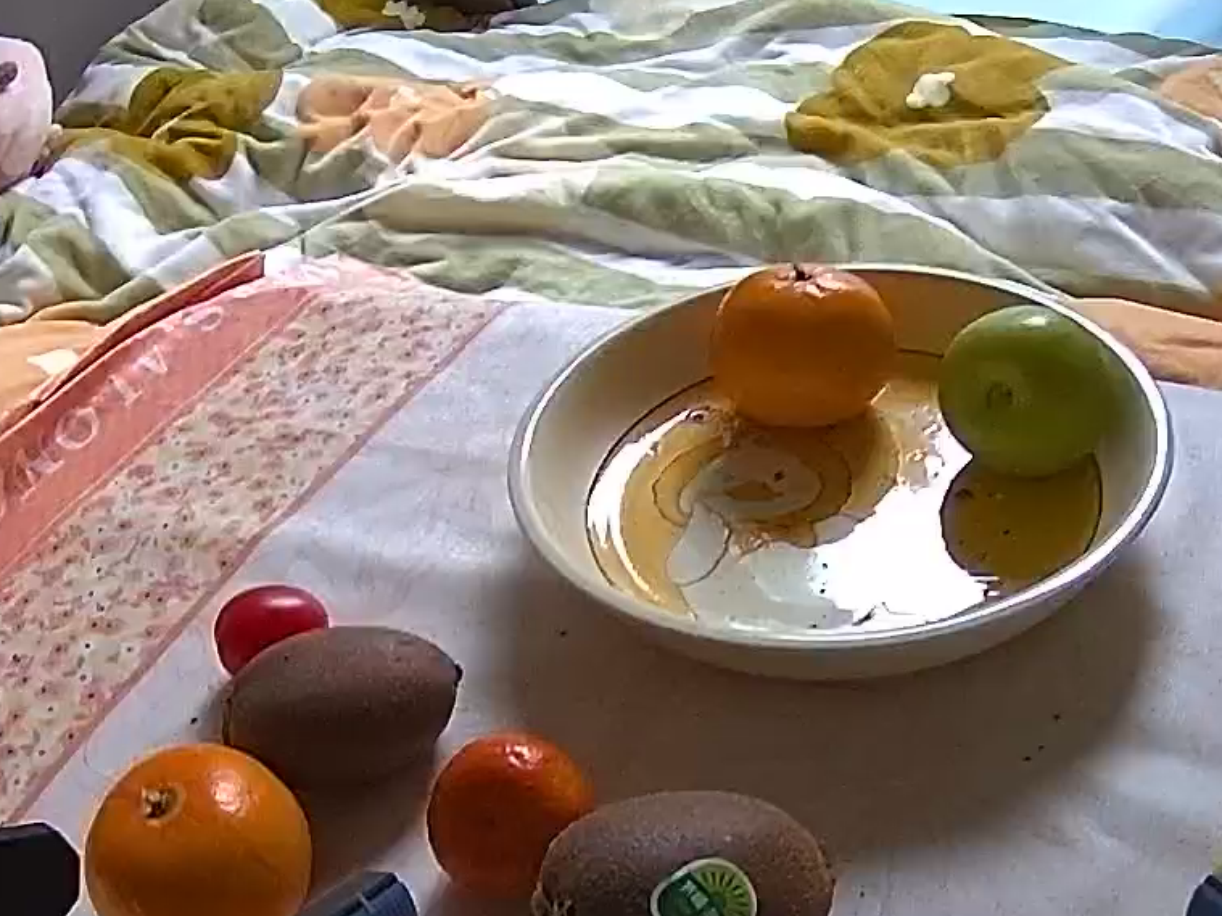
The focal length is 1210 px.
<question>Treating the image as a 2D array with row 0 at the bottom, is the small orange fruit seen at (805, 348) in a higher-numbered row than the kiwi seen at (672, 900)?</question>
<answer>yes</answer>
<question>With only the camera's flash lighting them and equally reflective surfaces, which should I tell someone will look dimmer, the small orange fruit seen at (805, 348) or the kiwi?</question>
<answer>the small orange fruit</answer>
